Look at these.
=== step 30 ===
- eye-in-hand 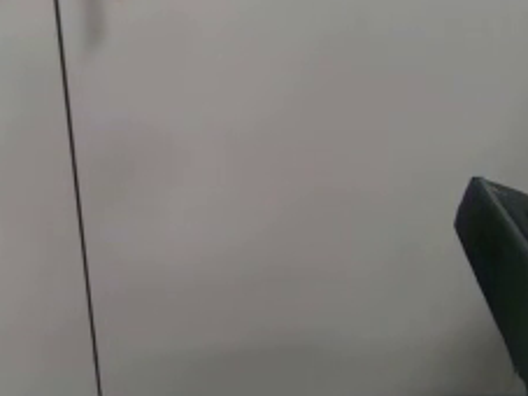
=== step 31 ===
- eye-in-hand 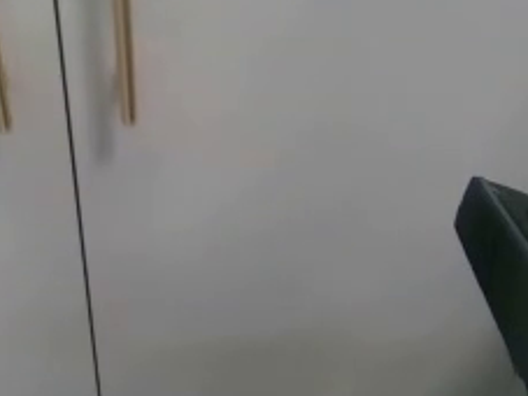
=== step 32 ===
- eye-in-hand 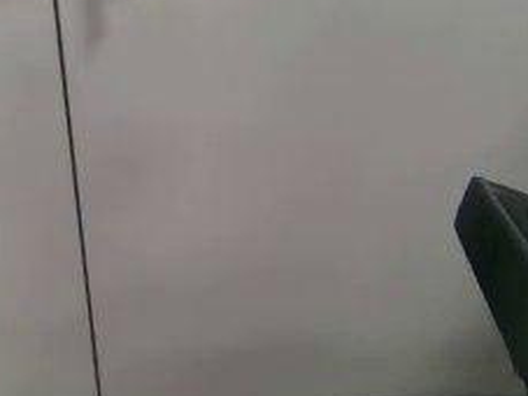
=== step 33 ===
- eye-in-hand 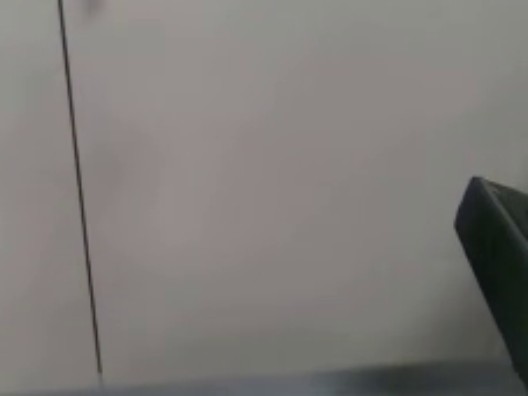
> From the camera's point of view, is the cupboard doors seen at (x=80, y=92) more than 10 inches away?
yep
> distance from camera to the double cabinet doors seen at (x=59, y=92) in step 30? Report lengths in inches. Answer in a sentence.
Its depth is about 20.9 inches.
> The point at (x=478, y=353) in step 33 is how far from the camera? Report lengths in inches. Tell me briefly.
Depth: 33.3 inches.
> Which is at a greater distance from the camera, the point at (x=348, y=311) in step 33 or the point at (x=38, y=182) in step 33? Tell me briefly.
The point at (x=348, y=311) in step 33, I'd say.
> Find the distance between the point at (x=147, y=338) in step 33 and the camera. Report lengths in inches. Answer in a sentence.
Its depth is about 30.4 inches.
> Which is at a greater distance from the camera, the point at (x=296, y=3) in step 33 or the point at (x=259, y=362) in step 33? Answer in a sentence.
The point at (x=259, y=362) in step 33 is the farther one.
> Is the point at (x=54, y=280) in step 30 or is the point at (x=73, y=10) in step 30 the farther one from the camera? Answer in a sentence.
That's the point at (x=54, y=280) in step 30.
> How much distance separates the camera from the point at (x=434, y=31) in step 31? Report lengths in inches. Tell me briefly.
Looks like 22.2 inches.
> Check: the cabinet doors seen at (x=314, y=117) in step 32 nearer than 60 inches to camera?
yep
